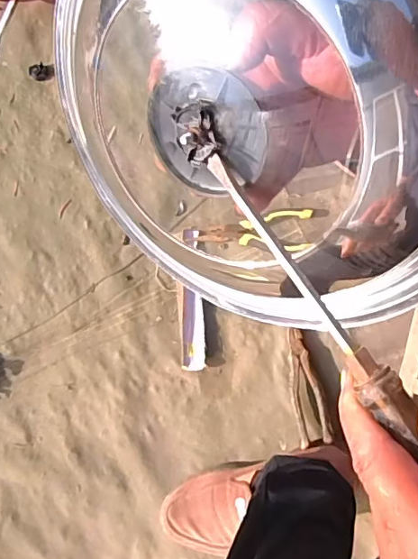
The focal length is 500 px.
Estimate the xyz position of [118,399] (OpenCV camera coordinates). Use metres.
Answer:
(-0.128, 0.161, 0.774)

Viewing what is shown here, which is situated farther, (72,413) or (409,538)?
(72,413)

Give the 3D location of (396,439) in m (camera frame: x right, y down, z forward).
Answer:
(0.082, 0.066, 0.231)

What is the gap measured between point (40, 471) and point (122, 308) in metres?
0.241

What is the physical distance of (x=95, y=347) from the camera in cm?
78.1

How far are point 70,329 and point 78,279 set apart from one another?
7.3 cm

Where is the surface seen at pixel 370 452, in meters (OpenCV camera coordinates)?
(0.069, 0.070, 0.227)

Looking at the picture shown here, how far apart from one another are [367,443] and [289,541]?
0.352 meters

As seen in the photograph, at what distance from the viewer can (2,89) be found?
823 mm

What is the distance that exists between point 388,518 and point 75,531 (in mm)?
648

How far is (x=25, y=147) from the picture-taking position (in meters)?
0.815

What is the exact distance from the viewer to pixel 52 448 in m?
0.776

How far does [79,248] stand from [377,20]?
633 mm

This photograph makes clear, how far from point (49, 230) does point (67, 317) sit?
138 millimetres

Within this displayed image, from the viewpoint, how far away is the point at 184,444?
30.03 inches

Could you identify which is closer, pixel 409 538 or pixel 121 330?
pixel 409 538

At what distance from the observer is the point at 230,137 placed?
242 millimetres

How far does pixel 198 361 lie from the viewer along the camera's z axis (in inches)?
29.58

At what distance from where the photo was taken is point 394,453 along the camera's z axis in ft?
0.733

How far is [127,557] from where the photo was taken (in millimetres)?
758
